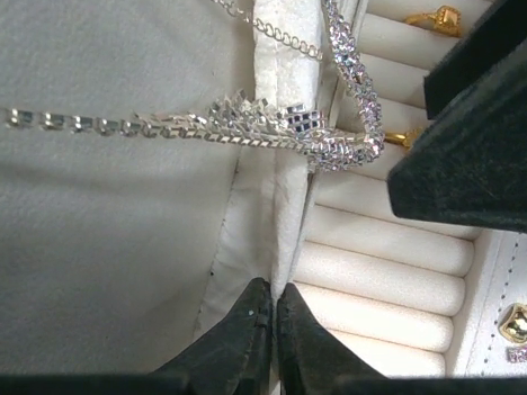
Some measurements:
Q: The white fabric strip at 341,270 is on the left or the right of the end effector?
A: Right.
Q: How far away does the white fabric strip at 341,270 sit from the point where this was shot? A rough figure will do.
A: 17 cm.
Q: Is the gold stud at 520,323 left or right of the gripper, and by how much? A rough figure will do.
A: 8 cm right.
